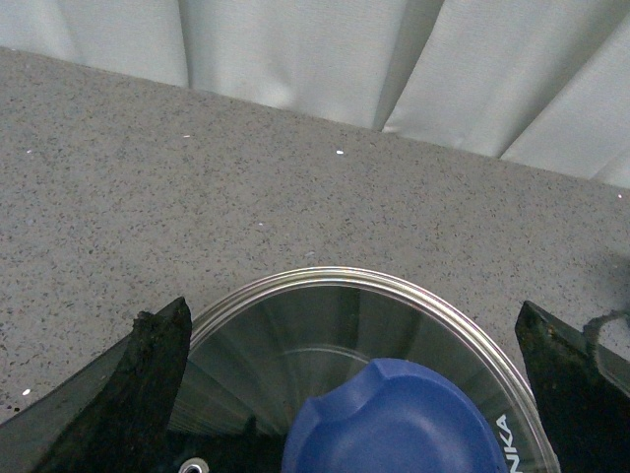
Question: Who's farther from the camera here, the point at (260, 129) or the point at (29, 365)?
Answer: The point at (260, 129), I'd say.

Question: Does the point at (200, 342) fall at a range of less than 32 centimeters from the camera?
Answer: Yes.

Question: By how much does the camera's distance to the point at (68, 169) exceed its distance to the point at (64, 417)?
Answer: 24.3 centimeters, approximately.

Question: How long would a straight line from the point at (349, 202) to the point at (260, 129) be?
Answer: About 11.2 centimeters apart.

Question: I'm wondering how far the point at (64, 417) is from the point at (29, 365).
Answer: Around 20.6 centimeters, point to point.

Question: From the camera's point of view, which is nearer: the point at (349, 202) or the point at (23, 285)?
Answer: The point at (23, 285) is closer to the camera.

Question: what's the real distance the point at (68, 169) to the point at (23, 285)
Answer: The distance is about 10.2 centimeters.

